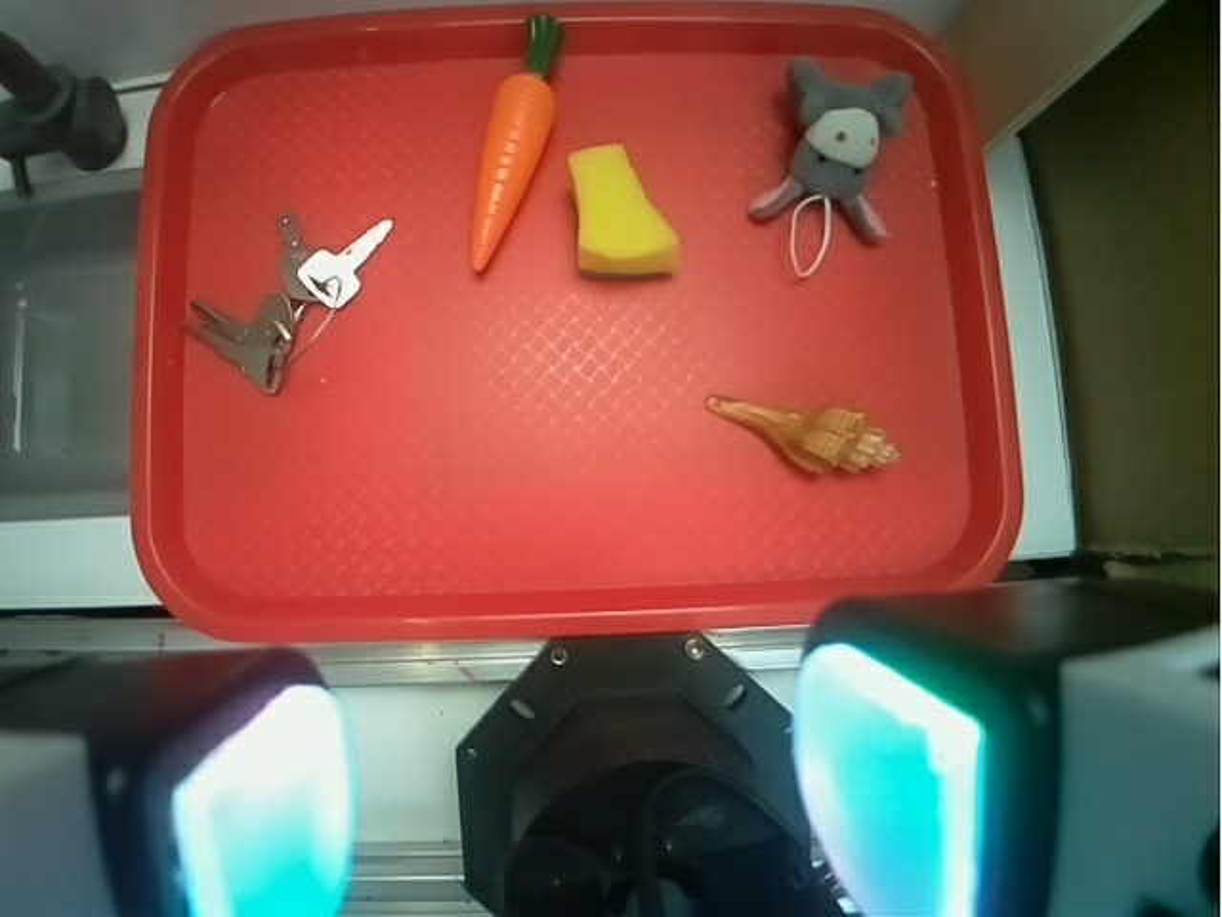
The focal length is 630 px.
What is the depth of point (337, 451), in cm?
29.7
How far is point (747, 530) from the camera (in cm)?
29.2
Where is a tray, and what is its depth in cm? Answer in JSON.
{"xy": [575, 574], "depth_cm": 29.1}
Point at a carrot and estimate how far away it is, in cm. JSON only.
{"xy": [510, 138], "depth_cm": 28.8}
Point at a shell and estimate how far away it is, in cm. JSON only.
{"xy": [810, 438], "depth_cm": 28.1}
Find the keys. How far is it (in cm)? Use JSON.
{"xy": [287, 302], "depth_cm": 30.2}
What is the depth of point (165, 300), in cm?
29.8
